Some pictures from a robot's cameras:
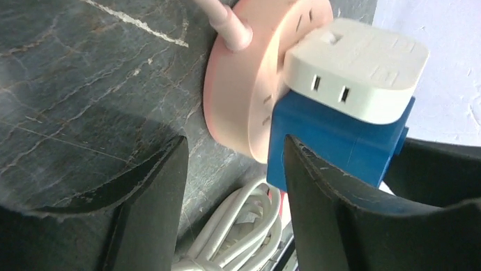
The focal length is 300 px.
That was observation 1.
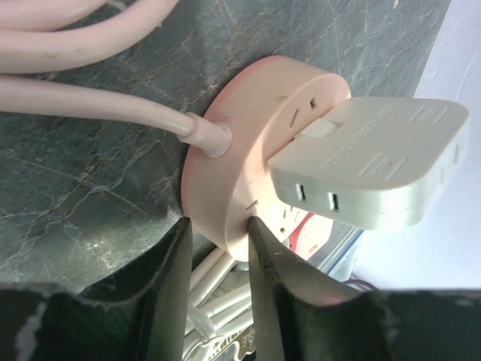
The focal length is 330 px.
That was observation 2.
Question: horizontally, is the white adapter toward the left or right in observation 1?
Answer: right

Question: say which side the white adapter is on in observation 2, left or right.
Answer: right

